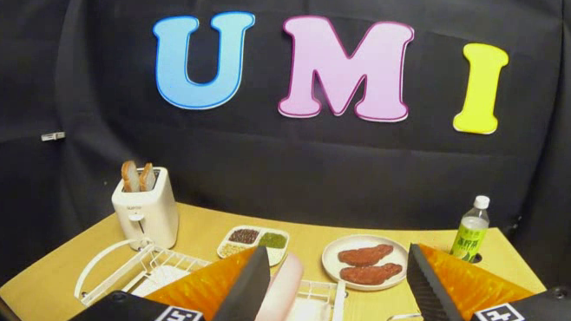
### Need the farther of the white toaster located at column 145, row 212 and pixel column 455, row 205 from the camera.
pixel column 455, row 205

### How far back from the lens is the green-labelled bottle located at column 471, row 230 in millimeters?
452mm

### Which lies at a shorter distance from the camera: pixel column 167, row 189 or pixel column 379, row 268?
pixel column 379, row 268

### Pixel column 485, row 67 — depth in millimeters?
628mm

### How far does the camera sit from pixel column 231, row 143 in millimeters?
803mm

### From the white toaster located at column 145, row 212, how far is the green-labelled bottle located at column 471, row 230 in millimeters?
668mm

### From the camera, how far is pixel column 318, row 40 in millimeters?
678mm

### How far are pixel column 379, row 268 and pixel column 485, row 67 from each other in millimeters?
692mm

